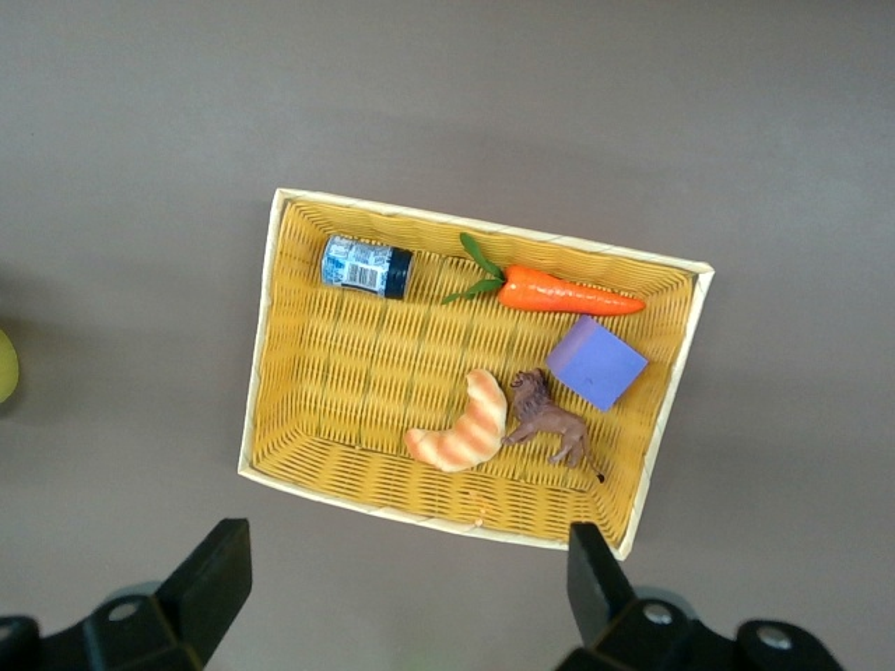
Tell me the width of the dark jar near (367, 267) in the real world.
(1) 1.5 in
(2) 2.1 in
1

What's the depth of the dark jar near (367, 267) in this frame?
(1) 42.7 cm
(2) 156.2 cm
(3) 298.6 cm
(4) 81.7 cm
1

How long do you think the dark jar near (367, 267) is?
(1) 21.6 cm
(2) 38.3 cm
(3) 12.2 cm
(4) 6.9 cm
4

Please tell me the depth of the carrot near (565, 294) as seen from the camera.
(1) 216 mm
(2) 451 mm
2

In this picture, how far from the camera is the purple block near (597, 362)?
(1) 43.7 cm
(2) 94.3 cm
1

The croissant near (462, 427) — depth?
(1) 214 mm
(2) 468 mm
2

